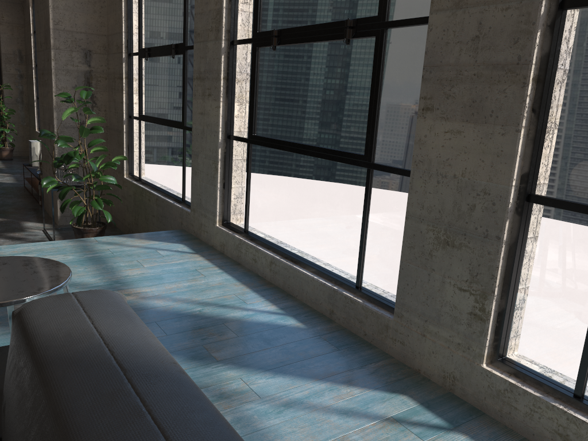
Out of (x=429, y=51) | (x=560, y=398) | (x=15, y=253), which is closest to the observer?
(x=560, y=398)

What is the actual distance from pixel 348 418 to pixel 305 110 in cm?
164

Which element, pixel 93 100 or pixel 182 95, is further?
pixel 93 100

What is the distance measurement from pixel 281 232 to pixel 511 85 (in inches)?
66.3

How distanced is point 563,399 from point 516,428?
0.20 m

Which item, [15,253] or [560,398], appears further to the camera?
[15,253]

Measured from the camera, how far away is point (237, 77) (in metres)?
3.40

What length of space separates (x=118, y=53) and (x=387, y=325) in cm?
435

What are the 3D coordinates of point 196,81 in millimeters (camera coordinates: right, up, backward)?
(-719, 1029, -3761)

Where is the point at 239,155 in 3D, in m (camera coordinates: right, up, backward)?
(-0.37, 0.44, -3.45)

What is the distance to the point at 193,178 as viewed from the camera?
13.0ft

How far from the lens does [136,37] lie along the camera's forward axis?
16.4 feet

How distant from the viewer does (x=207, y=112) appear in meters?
3.65

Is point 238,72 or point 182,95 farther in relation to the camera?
point 182,95

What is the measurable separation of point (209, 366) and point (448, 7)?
168 centimetres

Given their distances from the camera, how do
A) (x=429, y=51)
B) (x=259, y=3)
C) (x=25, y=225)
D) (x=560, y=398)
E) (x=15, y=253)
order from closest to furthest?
(x=560, y=398)
(x=429, y=51)
(x=259, y=3)
(x=15, y=253)
(x=25, y=225)

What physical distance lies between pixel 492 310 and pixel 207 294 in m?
1.57

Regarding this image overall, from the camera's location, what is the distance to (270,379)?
6.65ft

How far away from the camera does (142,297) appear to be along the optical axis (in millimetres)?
2742

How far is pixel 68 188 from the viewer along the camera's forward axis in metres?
4.62

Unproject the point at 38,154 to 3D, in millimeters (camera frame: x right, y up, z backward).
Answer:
(-3714, 957, -7410)

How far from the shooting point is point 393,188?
229 cm

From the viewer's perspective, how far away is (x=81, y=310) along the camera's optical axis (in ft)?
3.00
